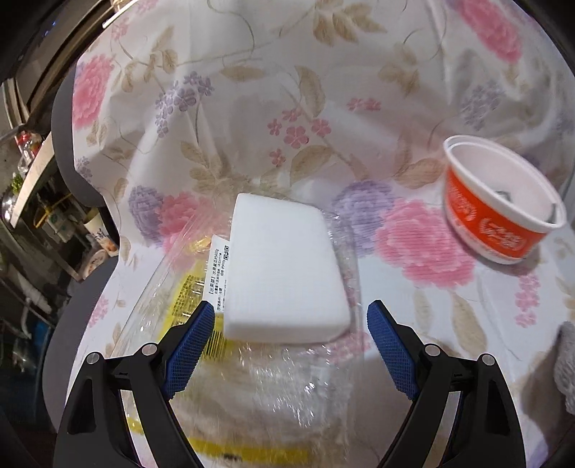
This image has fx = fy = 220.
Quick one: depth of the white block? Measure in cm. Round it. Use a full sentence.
The estimated depth of the white block from the camera is 13 cm.
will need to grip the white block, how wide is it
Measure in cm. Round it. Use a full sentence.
The white block is roughly 7 cm across.
